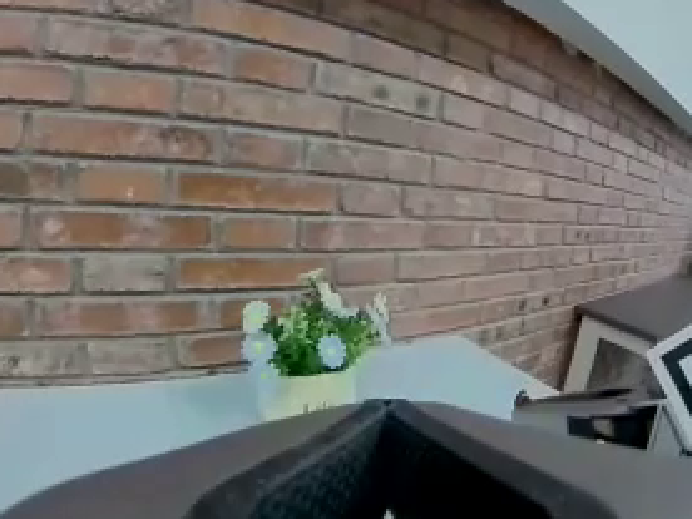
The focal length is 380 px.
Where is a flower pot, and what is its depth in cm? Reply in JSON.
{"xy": [289, 394], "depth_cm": 40.9}
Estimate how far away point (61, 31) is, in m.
0.35
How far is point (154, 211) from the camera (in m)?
0.45
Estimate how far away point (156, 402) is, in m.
0.43
